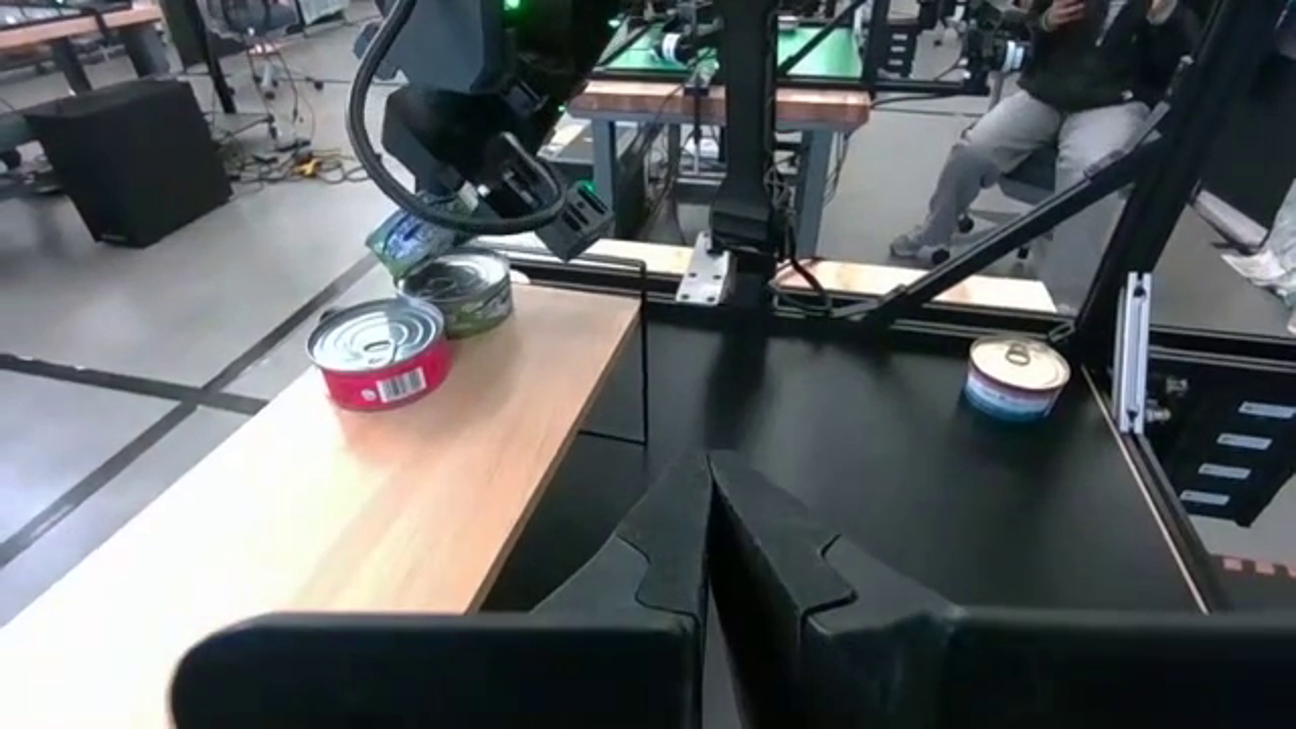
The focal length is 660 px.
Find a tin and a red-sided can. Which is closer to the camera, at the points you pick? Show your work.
Tin: at (1019, 371), depth ≈ 61.3 cm
Red-sided can: at (375, 345), depth ≈ 42.0 cm
Depths: 42.0 < 61.3
Closer to the camera: red-sided can
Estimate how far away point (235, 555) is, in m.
0.32
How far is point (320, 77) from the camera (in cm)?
502.1
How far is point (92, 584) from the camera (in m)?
0.31
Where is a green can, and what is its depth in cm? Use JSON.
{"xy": [456, 282], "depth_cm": 47.8}
